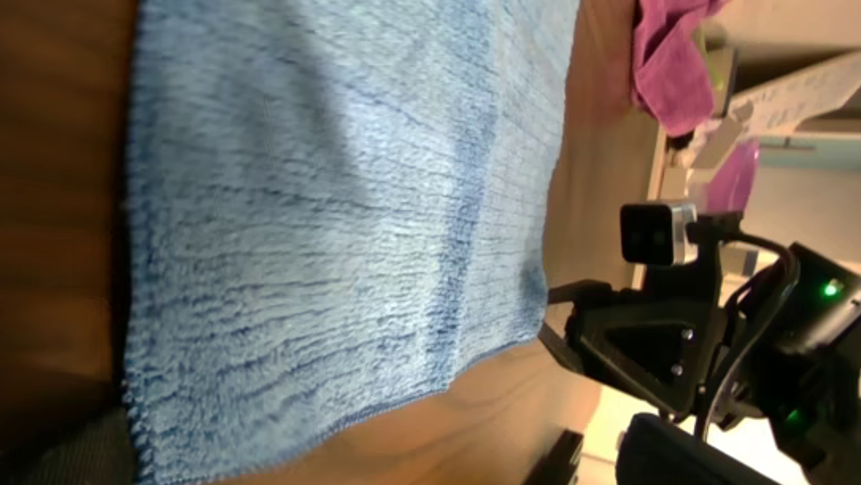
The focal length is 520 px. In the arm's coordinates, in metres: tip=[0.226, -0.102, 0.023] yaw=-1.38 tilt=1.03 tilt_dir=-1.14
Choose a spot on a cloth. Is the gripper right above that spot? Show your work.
Cloth: at (345, 113)
Going straight down, the gripper lands at: (213, 377)
Gap right in the image: about 0.050 m
Gap up in the image: about 0.058 m
Image right, in the arm's axes = (cos(yaw), sin(yaw)) = (cos(-1.38), sin(-1.38)) = (0.190, -0.982)
Image up, in the arm's axes = (-sin(yaw), cos(yaw)) = (0.982, 0.190)
Move = gap right * image right + gap up * image up = 0.050 * (0.190, -0.982) + 0.058 * (0.982, 0.190) = (0.066, -0.038) m
Goal = tip + move = (0.226, -0.102) + (0.066, -0.038) = (0.292, -0.140) m
Distance to move = sqrt(0.066^2 + (-0.038)^2) = 0.076 m
Lined up (within 0.02 m)? 0.076 >= 0.02, so no
